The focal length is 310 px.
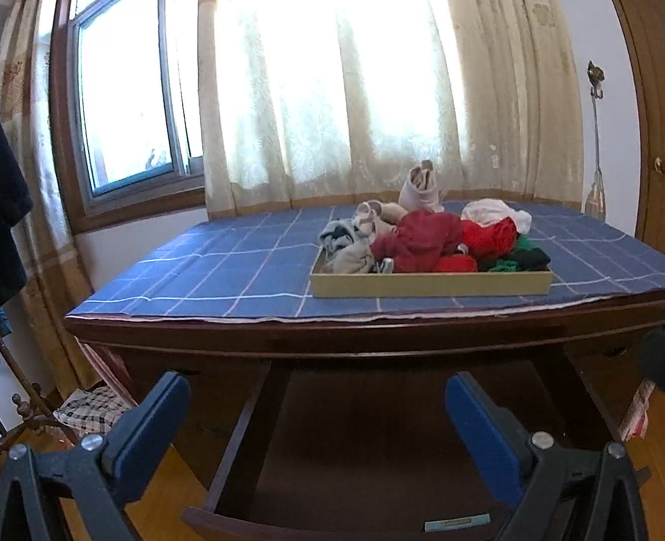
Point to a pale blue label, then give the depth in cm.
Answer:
(456, 522), 16.6 cm

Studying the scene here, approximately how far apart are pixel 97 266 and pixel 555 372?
5.136ft

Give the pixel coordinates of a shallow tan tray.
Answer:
(429, 283)

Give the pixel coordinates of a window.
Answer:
[133, 91]

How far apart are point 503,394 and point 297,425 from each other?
0.295m

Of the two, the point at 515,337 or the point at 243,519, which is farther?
the point at 515,337

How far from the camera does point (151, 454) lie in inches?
2.65

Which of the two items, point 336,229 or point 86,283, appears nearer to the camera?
point 336,229

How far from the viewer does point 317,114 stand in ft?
2.442

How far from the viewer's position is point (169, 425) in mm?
81

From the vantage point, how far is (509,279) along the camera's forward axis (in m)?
0.322

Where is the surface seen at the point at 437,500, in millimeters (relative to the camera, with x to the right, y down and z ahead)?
(117, 243, 251)

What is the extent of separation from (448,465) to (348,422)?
0.144 metres

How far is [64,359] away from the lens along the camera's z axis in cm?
100.4

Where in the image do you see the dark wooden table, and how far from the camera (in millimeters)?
(376, 333), 325 millimeters

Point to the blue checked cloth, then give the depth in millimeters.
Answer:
[235, 270], 490 millimeters

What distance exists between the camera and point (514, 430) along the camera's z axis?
0.069 m

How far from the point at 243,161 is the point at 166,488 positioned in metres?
1.076

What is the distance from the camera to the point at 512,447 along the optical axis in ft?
0.205

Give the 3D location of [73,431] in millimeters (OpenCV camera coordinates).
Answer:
(-951, 582, 724)

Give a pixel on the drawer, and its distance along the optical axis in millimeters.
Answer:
(325,522), 241 millimeters

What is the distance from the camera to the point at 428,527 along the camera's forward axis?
16.5 centimetres

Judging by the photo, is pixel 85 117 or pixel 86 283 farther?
pixel 86 283
